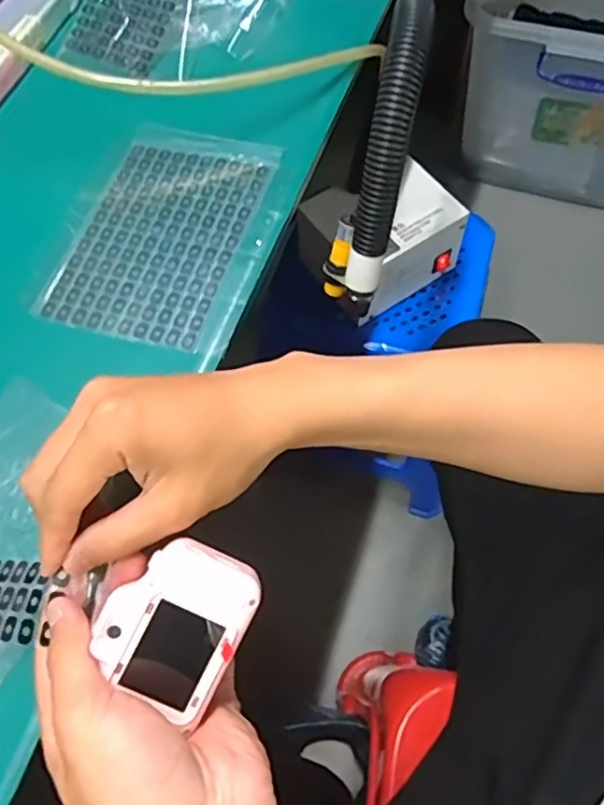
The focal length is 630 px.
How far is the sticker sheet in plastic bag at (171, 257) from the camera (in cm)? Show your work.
Edges: (186, 133), (132, 342)
Actual size ≈ 14.8 cm
Size in the image = √((186 - 132)² + (342 - 133)²) = 216 px
Depth = focal length × actual size / size in the image = 630 × 14.8 / 216 = 43.2 cm
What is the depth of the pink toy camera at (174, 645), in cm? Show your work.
Edges: (206, 545), (128, 693)
Actual size ≈ 7.7 cm
Size in the image = √((206 - 128)² + (693 - 545)²) = 167 px
Depth = focal length × actual size / size in the image = 630 × 7.7 / 167 = 29.0 cm
